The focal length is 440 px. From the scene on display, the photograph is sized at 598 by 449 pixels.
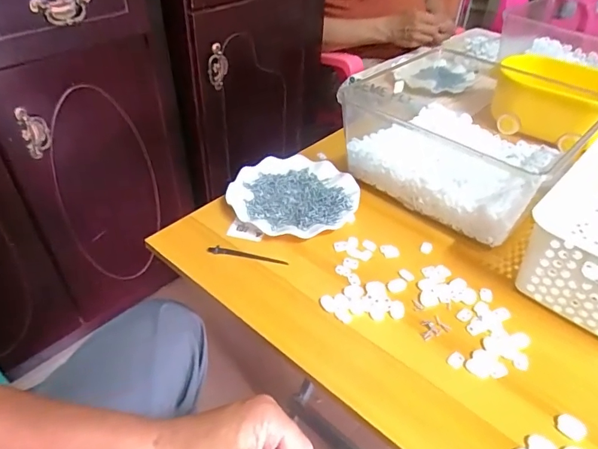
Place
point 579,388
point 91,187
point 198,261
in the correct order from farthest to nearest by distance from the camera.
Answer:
point 91,187 > point 198,261 > point 579,388

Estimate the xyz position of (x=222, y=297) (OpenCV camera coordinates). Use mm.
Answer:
(-92, 88, 526)

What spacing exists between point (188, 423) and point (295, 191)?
39.0 centimetres

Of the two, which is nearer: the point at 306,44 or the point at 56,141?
the point at 56,141

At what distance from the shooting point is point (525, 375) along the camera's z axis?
17.77 inches

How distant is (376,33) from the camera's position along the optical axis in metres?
1.119

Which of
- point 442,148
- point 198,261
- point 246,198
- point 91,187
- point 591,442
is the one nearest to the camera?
point 591,442

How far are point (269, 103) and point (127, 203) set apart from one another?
16.84 inches

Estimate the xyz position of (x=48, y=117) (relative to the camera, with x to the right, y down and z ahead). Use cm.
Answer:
(-41.1, -17.6, 72.1)

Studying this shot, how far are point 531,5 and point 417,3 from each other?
0.298 m

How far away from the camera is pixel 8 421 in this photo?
31.6 centimetres

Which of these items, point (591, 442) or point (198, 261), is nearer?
point (591, 442)

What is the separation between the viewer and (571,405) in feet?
1.396

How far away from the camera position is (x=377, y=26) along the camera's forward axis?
1123 mm

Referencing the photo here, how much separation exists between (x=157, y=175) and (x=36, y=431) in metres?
0.680

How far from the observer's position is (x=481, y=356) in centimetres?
46.4

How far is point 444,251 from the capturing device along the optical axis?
586mm

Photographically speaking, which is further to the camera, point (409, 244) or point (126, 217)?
point (126, 217)

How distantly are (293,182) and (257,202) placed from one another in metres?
0.070

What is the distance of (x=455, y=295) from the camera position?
1.728 feet

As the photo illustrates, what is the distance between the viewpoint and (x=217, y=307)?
1.010 meters

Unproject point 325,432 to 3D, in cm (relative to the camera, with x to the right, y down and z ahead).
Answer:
(5.0, 40.0, 84.5)

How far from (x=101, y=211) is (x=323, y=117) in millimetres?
682
